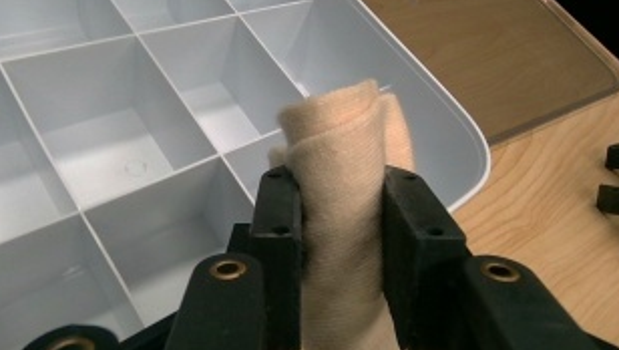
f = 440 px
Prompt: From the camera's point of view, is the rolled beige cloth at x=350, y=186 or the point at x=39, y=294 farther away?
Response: the point at x=39, y=294

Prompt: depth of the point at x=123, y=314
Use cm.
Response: 17.1 cm

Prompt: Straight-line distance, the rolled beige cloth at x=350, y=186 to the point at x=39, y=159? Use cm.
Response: 15.9 cm

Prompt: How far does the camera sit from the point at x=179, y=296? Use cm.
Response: 20.7 cm

